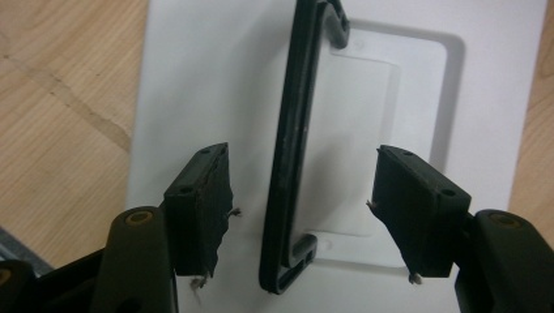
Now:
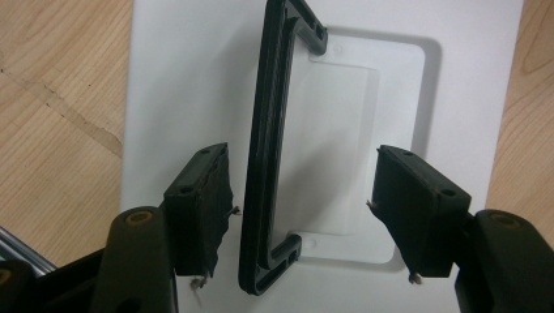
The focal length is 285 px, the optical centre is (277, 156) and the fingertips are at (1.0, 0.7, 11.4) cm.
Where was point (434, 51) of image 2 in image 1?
[456, 49]
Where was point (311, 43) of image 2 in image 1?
[335, 34]
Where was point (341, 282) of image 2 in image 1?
[358, 286]
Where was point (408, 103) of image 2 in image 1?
[429, 101]
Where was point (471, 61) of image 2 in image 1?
[493, 60]
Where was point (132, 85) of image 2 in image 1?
[144, 74]
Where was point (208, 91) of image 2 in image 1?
[223, 83]
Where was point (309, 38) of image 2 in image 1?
[334, 28]
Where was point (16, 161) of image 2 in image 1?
[15, 151]
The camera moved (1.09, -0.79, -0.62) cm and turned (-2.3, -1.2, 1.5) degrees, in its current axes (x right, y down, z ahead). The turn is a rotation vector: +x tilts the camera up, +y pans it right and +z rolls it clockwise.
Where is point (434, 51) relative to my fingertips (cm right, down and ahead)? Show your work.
In image 1: (456, 49)
Lens distortion: small
Corrected for the turn = (456, 49) rotated by (2.3, 1.2, -1.5) degrees = (464, 29)
Disparity in x = 464 − 434 = 30 px
Pixels from centre = 464 − 277 = 187 px
Depth = (focal length × move right − pixels from centre × move ahead) ÷ disparity = (285 × 1.09 − 187 × (-0.62)) ÷ 30 = (310.65 − (-115.94)) ÷ 30 = 426.59 ÷ 30 = 14.2 cm
Right of the camera = (x − centre x) × depth ÷ focal length = (434 − 277) × 14.2 ÷ 285 = 7.8 cm
Down from the camera = (y − centre y) × depth ÷ focal length = (51 − 156) × 14.2 ÷ 285 = -5.2 cm
Offset = (right, down, depth) − fingertips = (7.8, -5.2, 14.2) − (1.0, 0.7, 11.4) = (6.8, -5.9, 2.8) cm
Would the fingertips close on that exact spot? no
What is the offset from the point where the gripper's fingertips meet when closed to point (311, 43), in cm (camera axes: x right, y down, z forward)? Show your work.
In image 1: (335, 34)
Lens distortion: small
Corrected for the turn = (335, 34) rotated by (2.3, 1.2, -1.5) degrees = (339, 18)
Disparity in x = 339 − 311 = 28 px
Pixels from centre = 339 − 277 = 62 px
Depth = (focal length × move right − pixels from centre × move ahead) ÷ disparity = (285 × 1.09 − 62 × (-0.62)) ÷ 28 = (310.65 − (-38.44)) ÷ 28 = 349.09 ÷ 28 = 12.5 cm
Right of the camera = (x − centre x) × depth ÷ focal length = (311 − 277) × 12.5 ÷ 285 = 1.5 cm
Down from the camera = (y − centre y) × depth ÷ focal length = (43 − 156) × 12.5 ÷ 285 = -5.0 cm
Offset = (right, down, depth) − fingertips = (1.5, -5.0, 12.5) − (1.0, 0.7, 11.4) = (0.5, -5.7, 1.1) cm
Would the fingertips close on that exact spot? no
